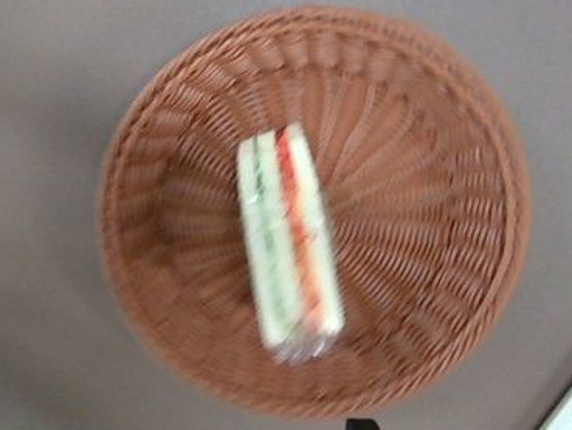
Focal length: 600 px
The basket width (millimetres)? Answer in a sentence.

It's about 288 mm across.

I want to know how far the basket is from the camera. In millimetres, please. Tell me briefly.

433 mm.

